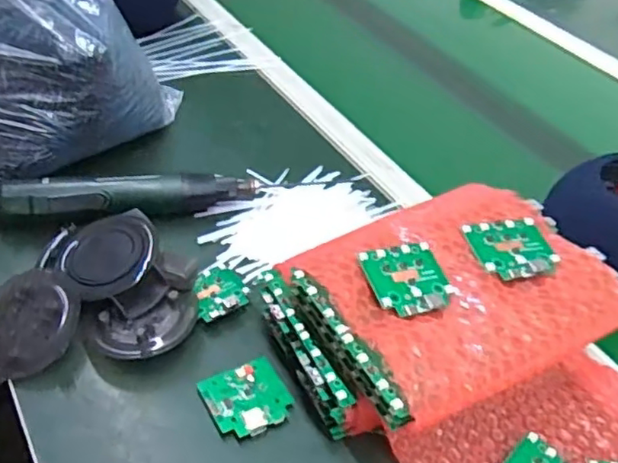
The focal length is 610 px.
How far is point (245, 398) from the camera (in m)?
0.447
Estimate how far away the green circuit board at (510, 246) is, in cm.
44.5
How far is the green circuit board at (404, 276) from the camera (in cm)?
41.8
